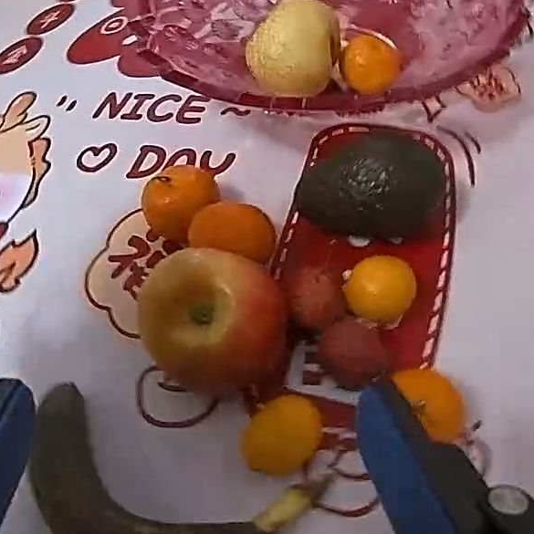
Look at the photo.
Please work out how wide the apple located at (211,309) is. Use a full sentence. The real width of the apple located at (211,309) is roughly 2.5 inches.
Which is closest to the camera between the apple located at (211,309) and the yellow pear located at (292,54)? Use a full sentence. In the comparison between the apple located at (211,309) and the yellow pear located at (292,54), the closer to the camera is the apple.
